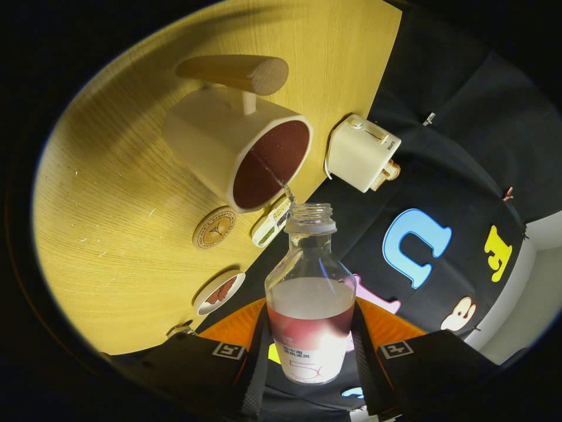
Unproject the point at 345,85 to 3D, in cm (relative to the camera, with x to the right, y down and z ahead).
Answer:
(11.6, -30.3, 30.2)

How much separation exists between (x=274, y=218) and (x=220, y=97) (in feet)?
1.232

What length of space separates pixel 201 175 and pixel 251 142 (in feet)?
0.132

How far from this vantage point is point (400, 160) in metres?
0.736

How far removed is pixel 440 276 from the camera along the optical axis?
1.874 feet

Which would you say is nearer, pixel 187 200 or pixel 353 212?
pixel 187 200

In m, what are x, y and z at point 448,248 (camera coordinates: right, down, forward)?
(0.729, 0.186, 0.595)

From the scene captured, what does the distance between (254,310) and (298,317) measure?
0.038 meters

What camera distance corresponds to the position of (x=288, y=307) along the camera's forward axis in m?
0.098

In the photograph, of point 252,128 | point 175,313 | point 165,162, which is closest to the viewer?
point 252,128

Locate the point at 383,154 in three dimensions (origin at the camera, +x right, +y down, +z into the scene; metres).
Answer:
(0.229, -0.154, 0.378)

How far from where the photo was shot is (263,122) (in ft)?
0.274

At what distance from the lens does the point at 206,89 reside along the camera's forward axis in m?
0.111

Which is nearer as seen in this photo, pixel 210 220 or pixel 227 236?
pixel 210 220

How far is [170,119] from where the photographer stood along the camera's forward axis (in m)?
0.108

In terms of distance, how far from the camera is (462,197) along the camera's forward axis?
638mm

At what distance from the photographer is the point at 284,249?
695 mm

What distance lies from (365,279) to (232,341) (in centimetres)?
68.1

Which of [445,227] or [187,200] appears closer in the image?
[187,200]

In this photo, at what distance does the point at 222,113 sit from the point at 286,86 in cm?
16.7

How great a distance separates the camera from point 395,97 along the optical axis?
69.8 cm

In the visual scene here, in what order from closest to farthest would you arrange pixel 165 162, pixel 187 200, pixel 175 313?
1. pixel 165 162
2. pixel 187 200
3. pixel 175 313

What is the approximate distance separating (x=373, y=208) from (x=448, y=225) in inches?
15.67
